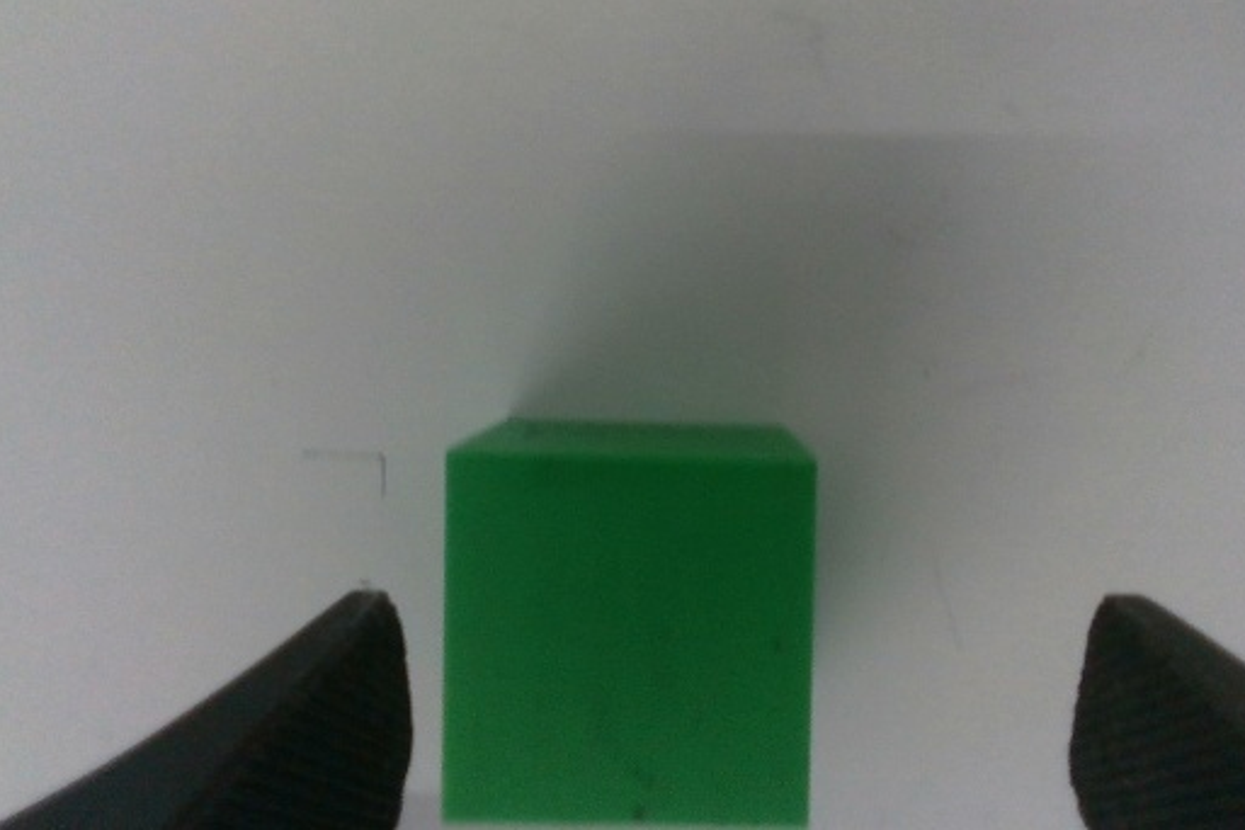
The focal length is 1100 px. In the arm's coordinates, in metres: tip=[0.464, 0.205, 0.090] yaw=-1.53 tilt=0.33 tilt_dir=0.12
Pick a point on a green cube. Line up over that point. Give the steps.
Green cube: at (627, 627)
Going straight down, the gripper lands at: (735, 621)
Gap right in the image ~ -0.014 m
Gap up in the image ~ 0.000 m
Image right, in the arm's axes = (cos(yaw), sin(yaw)) = (cos(-1.53), sin(-1.53)) = (0.041, -0.999)
Image up, in the arm's axes = (-sin(yaw), cos(yaw)) = (0.999, 0.041)
Move = gap right * image right + gap up * image up = -0.014 * (0.041, -0.999) + 0.000 * (0.999, 0.041) = (-0.001, 0.014) m
Goal = tip + move = (0.464, 0.205) + (-0.001, 0.014) = (0.463, 0.219) m
Length of the move = sqrt((-0.001)**2 + 0.014**2) = 0.014 m
Already lined up (within 0.02 m)? 0.014 < 0.02, so yes
